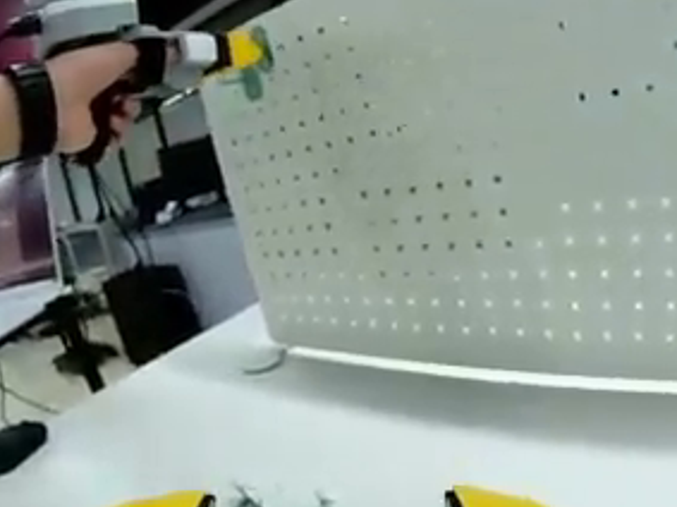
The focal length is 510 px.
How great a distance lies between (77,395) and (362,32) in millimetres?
2750

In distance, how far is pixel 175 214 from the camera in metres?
2.957

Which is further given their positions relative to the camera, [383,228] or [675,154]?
[383,228]

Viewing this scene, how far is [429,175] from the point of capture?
406 mm

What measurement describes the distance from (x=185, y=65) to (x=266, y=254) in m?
0.271

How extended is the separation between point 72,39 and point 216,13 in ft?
14.589

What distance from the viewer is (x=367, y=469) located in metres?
0.353

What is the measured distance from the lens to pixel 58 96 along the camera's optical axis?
0.851 ft

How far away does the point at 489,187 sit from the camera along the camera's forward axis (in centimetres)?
37.7

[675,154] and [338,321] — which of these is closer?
[675,154]

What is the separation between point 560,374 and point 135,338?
8.775 ft

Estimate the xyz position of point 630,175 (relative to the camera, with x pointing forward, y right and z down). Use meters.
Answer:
(0.304, 0.201, -0.054)

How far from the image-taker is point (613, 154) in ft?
1.008

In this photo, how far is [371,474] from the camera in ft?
1.141

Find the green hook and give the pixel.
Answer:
(254, 75)

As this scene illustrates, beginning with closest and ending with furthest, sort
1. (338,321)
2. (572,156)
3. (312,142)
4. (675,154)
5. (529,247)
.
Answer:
1. (675,154)
2. (572,156)
3. (529,247)
4. (312,142)
5. (338,321)

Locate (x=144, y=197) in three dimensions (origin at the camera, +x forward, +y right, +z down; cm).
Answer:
(293.1, -118.7, -34.7)

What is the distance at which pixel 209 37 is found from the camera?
341mm
